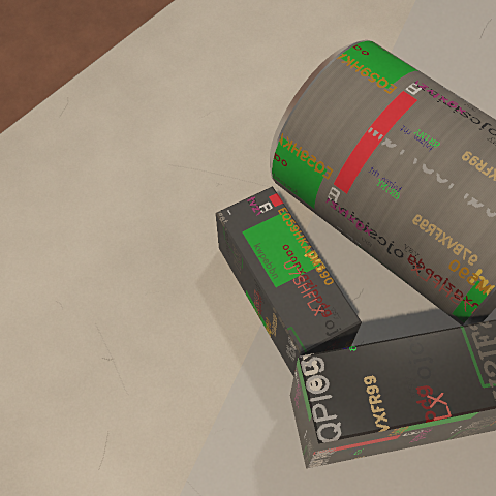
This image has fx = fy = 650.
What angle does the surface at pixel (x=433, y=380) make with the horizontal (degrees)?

0 deg

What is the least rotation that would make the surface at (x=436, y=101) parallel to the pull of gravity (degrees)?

74 deg

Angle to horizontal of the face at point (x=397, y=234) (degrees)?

68 deg

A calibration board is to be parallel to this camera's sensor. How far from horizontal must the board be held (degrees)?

27 deg

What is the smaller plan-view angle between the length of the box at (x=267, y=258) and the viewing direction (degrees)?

28 deg

